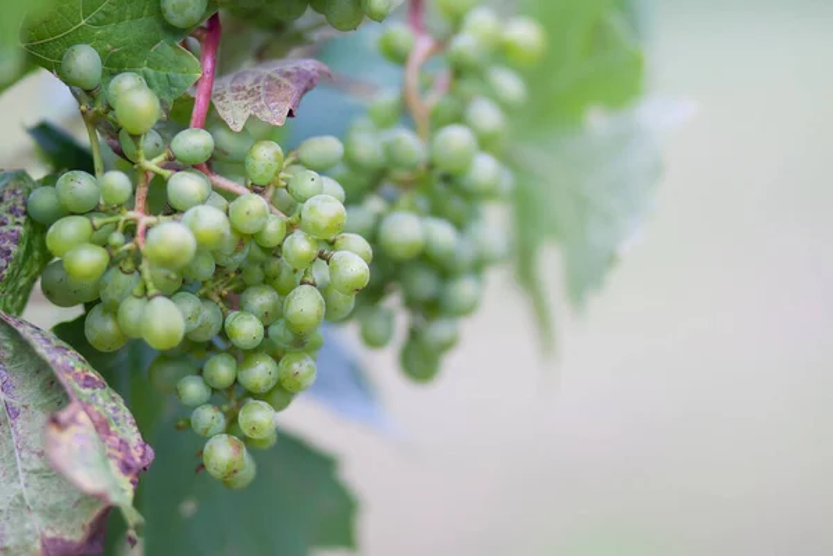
The photo places the grape leaf @ (265, 91) at a depth of thirty-one centimetres.
The photo places the red vine stem @ (207, 71) at a depth of thirty-one centimetres.
The photo places the green grape @ (65, 287) at a depth of thirty centimetres.
The photo places the unripe grape @ (163, 324) at a depth of twenty-eight centimetres.
A gripper closing on the unripe grape @ (163, 324) needs an opening of about one centimetre.
